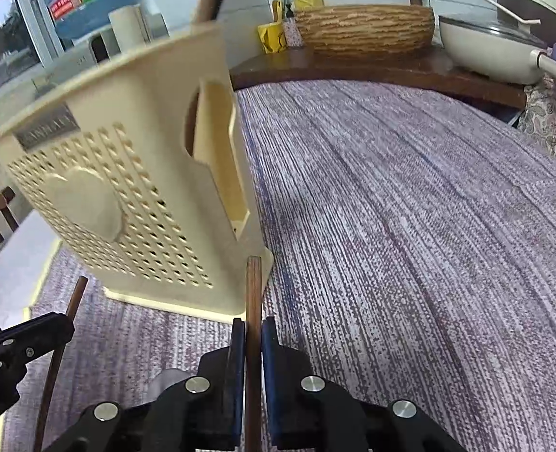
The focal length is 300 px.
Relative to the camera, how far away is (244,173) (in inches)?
6.15

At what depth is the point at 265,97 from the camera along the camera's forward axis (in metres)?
0.478

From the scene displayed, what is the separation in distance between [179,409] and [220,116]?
0.113m

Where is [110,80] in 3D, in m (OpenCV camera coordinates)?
(-0.050, -0.046, 0.073)

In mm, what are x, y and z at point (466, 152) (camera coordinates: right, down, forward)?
(208, -84, 273)

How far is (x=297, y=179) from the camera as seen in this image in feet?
0.902

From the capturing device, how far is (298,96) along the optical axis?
0.455m

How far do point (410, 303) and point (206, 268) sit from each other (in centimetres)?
12.0

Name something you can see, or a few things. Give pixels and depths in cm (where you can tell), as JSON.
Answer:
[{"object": "white pan", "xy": [503, 50]}, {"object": "woven basket", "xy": [365, 28], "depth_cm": 53.1}]

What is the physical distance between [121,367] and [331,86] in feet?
1.646

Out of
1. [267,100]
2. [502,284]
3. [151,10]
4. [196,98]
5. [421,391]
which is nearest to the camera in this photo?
[196,98]

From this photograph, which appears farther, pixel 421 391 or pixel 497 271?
pixel 497 271

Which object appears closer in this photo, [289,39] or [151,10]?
[151,10]

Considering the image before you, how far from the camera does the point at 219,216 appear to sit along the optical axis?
13.0cm

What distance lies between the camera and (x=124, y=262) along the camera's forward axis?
158 mm

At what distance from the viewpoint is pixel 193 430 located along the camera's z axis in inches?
2.25

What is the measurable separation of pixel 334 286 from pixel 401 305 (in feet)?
0.146

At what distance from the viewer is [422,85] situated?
1.742ft
